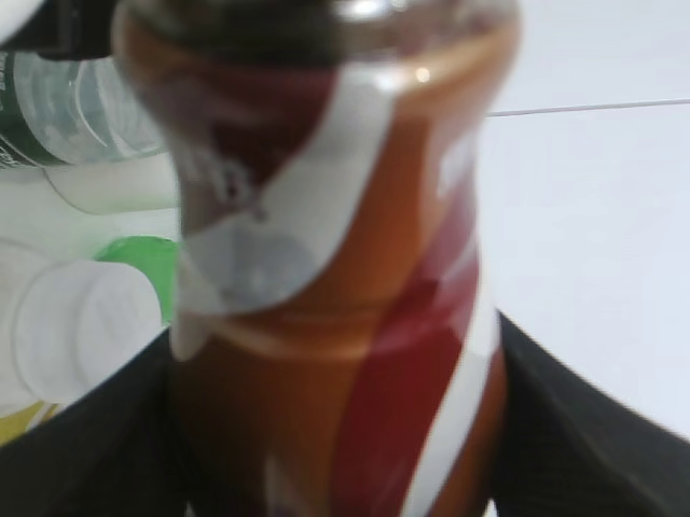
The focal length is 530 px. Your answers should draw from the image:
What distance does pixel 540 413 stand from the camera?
0.08 m

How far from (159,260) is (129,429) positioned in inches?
10.21

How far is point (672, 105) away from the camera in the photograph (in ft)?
1.67

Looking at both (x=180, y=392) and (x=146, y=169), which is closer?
(x=180, y=392)

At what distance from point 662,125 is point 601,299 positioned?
18.0 cm

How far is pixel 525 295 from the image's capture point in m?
0.48

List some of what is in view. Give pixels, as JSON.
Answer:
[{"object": "bottle", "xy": [333, 323]}]

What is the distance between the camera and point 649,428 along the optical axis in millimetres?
73

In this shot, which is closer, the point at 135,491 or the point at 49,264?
the point at 135,491

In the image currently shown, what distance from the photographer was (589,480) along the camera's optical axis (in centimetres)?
6.5

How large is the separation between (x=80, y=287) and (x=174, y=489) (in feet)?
0.21

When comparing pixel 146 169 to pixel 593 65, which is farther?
pixel 593 65

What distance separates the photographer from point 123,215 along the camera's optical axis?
36.5 cm

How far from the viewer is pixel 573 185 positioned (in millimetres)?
499

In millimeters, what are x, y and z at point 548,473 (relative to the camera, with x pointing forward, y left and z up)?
(78, -29, -34)

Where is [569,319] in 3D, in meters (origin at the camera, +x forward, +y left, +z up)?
(0.472, -0.197, -0.071)

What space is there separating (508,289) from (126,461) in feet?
1.45

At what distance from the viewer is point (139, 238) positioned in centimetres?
34.0
